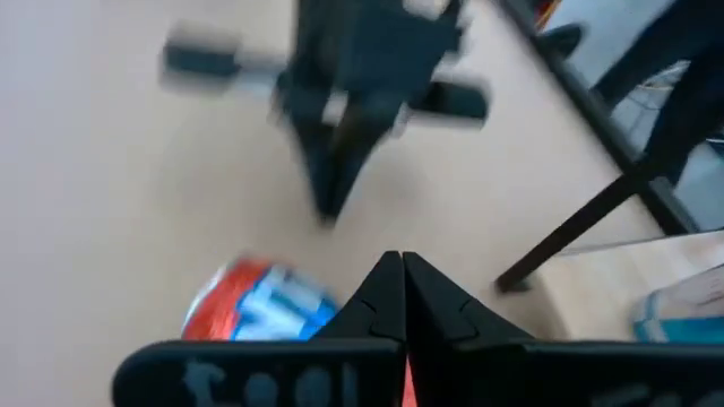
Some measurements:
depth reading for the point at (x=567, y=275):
23.2 cm
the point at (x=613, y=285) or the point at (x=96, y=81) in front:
the point at (x=613, y=285)
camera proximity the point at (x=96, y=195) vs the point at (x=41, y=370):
the point at (x=41, y=370)
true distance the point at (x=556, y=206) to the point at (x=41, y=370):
36.7 cm
